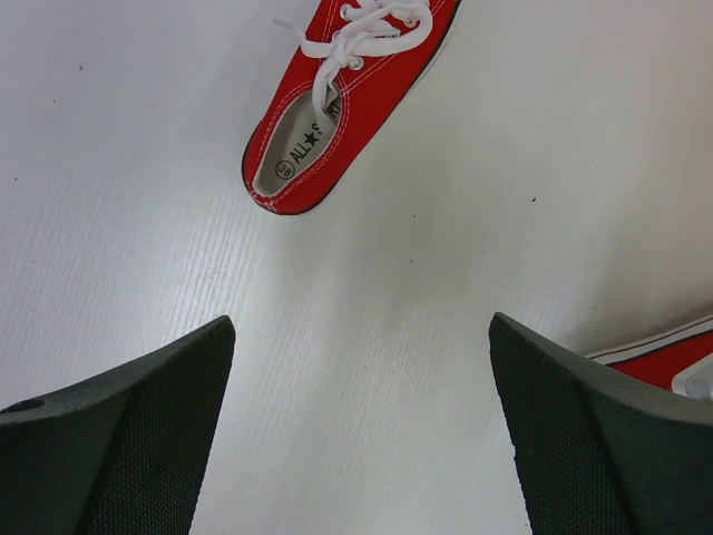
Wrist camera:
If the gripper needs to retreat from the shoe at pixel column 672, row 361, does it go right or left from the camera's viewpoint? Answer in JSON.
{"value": "left"}
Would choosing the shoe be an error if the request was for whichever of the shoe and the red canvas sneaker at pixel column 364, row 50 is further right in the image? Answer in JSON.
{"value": "no"}
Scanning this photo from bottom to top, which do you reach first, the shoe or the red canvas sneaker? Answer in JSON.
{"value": "the shoe"}
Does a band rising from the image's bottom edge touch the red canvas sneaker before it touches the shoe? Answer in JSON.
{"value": "no"}
